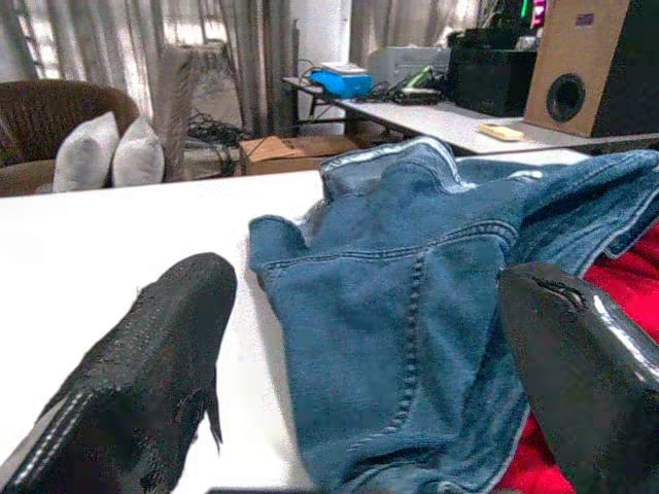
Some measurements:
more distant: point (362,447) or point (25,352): point (25,352)
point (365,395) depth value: 9 inches
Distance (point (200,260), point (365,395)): 6 inches
